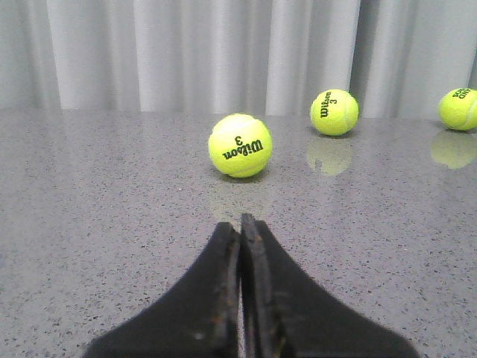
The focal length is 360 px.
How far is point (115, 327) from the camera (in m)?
0.20
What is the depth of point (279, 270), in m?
0.09
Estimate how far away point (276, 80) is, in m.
0.65
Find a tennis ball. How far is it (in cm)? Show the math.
Pixel: (240, 145)
Edge pixels: (208, 145), (272, 145)
Apparent size = 272 - 208 = 64 px
Actual size ≈ 6.7 cm
Depth = focal length * actual size / apparent size = 360 * 6.7 / 64 = 37.7 cm
